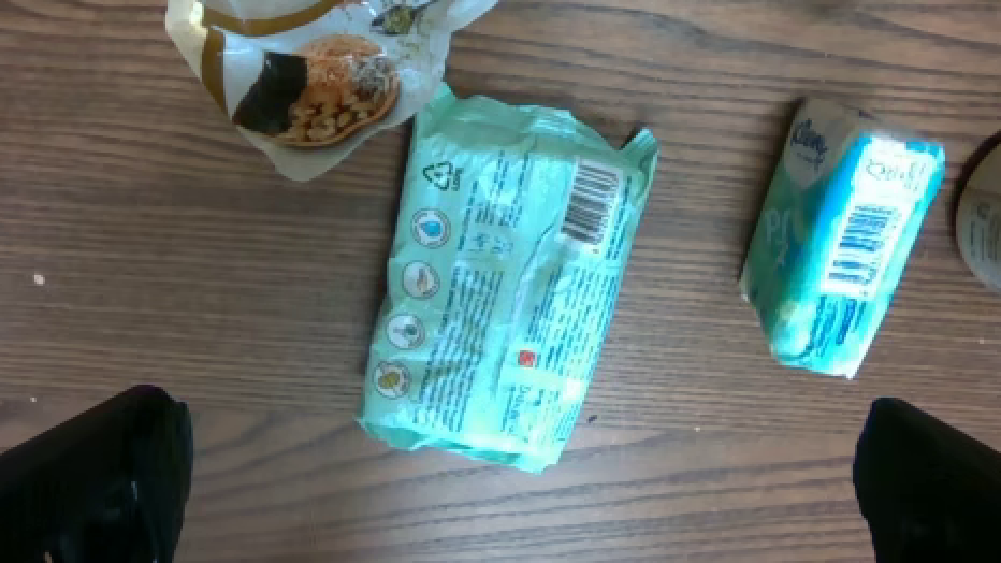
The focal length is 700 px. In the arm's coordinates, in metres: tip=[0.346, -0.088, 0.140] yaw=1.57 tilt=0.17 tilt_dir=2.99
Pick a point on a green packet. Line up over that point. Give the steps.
Green packet: pixel (523, 198)
Going straight down, the gripper lands at: (505, 176)
Error right in the image ≈ 0.005 m
Error up in the image ≈ -0.007 m
Image right, in the arm's axes = (cos(yaw), sin(yaw)) = (cos(1.57), sin(1.57)) = (0.001, 1.000)
Image up, in the arm's axes = (-sin(yaw), cos(yaw)) = (-1.000, 0.001)
Move = error right × image right + error up × image up = 0.005 × (0.001, 1.000) + (-0.007) × (-1.000, 0.001) = (0.007, 0.005) m
New position = tip + move = (0.346, -0.088) + (0.007, 0.005) = (0.353, -0.083) m
Length of the move = √(0.007² + 0.005²) = 0.009 m
Lined up to begin with (within 0.02 m)? 0.009 < 0.02, so yes
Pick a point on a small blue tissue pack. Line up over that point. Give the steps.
Small blue tissue pack: pixel (862, 170)
Going straight down, the gripper lands at: (505, 176)
Error right in the image ≈ 0.095 m
Error up in the image ≈ 0.010 m
Image right, in the arm's axes = (cos(yaw), sin(yaw)) = (cos(1.57), sin(1.57)) = (0.001, 1.000)
Image up, in the arm's axes = (-sin(yaw), cos(yaw)) = (-1.000, 0.001)
Move = error right × image right + error up × image up = 0.095 × (0.001, 1.000) + 0.010 × (-1.000, 0.001) = (-0.010, 0.095) m
New position = tip + move = (0.346, -0.088) + (-0.010, 0.095) = (0.336, 0.007) m
Length of the move = √((-0.010)² + 0.095²) = 0.096 m
Lined up to begin with (within 0.02 m)? 0.096 ≥ 0.02, so no
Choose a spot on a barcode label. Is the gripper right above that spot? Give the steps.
Barcode label: pixel (593, 198)
Going straight down, the gripper lands at: (505, 176)
Error right in the image ≈ 0.027 m
Error up in the image ≈ -0.007 m
Image right, in the arm's axes = (cos(yaw), sin(yaw)) = (cos(1.57), sin(1.57)) = (0.001, 1.000)
Image up, in the arm's axes = (-sin(yaw), cos(yaw)) = (-1.000, 0.001)
Move = error right × image right + error up × image up = 0.027 × (0.001, 1.000) + (-0.007) × (-1.000, 0.001) = (0.007, 0.027) m
New position = tip + move = (0.346, -0.088) + (0.007, 0.027) = (0.353, -0.061) m
Length of the move = √(0.007² + 0.027²) = 0.028 m
Lined up (within 0.02 m)? 0.028 ≥ 0.02, so no
